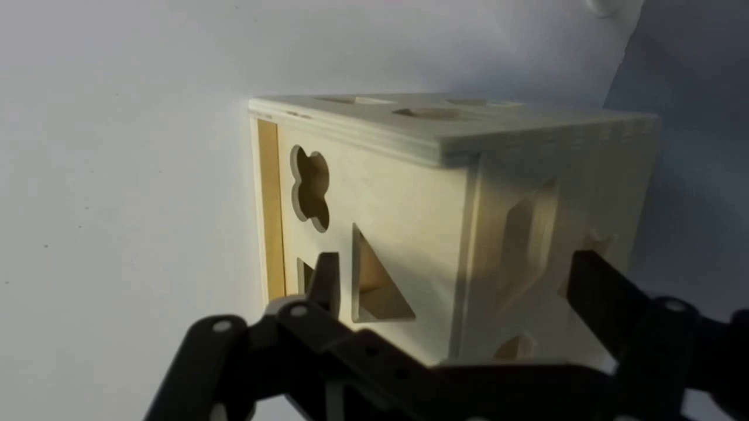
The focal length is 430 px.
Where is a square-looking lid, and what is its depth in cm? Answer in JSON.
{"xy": [430, 129], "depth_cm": 13.5}
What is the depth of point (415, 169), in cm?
14.2
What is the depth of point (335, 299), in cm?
13.5
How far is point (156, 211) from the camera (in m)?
0.205
